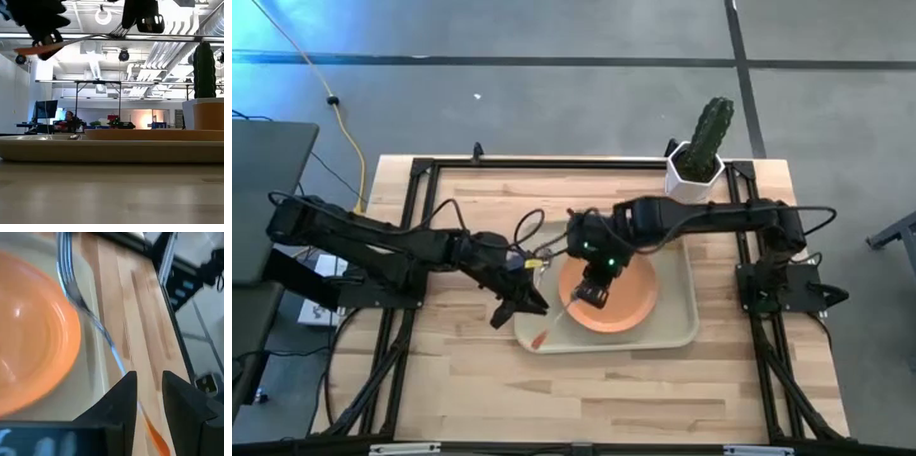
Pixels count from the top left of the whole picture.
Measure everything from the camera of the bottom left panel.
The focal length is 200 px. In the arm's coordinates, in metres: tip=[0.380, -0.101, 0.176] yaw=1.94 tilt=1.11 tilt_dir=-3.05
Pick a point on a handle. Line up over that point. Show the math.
Handle: at (143, 417)
Going straight down, the gripper lands at: (66, 450)
Gap right in the picture ≈ 0.109 m
Gap up in the picture ≈ 0.060 m
Picture right, in the arm's axes = (cos(yaw), sin(yaw)) = (cos(1.94), sin(1.94)) = (-0.361, 0.933)
Picture up, in the arm's axes = (-sin(yaw), cos(yaw)) = (-0.933, -0.361)
Move = gap right × picture right + gap up × picture up = 0.109 × (-0.361, 0.933) + 0.060 × (-0.933, -0.361) = (-0.095, 0.080) m
New position = tip + move = (0.380, -0.101) + (-0.095, 0.080) = (0.285, -0.021) m
Length of the move = √((-0.095)² + 0.080²) = 0.124 m
Lined up before the move (within 0.02 m)? 0.124 ≥ 0.02, so no
